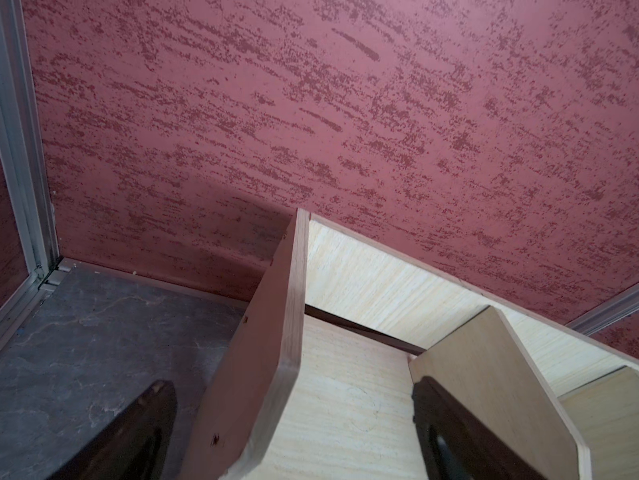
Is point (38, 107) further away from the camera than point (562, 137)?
no
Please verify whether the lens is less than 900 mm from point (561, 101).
yes
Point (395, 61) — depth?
333 mm
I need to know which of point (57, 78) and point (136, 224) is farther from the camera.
point (136, 224)
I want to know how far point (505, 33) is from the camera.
331 mm
